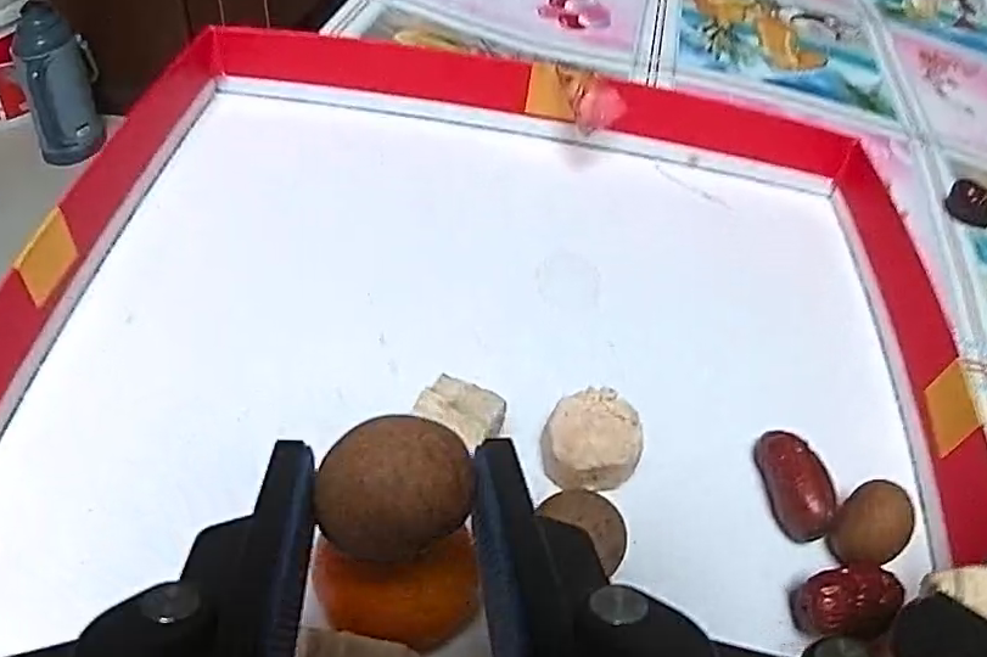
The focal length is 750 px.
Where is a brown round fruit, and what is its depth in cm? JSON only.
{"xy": [392, 488], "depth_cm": 10.7}
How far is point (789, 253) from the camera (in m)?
0.234
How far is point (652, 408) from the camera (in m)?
0.188
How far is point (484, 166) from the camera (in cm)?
26.0
